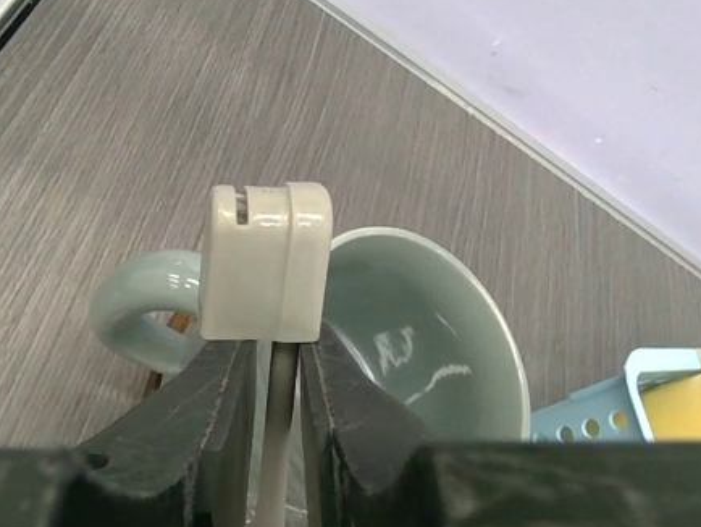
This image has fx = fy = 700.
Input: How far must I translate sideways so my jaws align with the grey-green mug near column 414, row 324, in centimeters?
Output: Right by 4.8 centimeters.
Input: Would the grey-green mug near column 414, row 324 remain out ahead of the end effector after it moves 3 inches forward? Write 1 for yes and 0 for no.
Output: 0
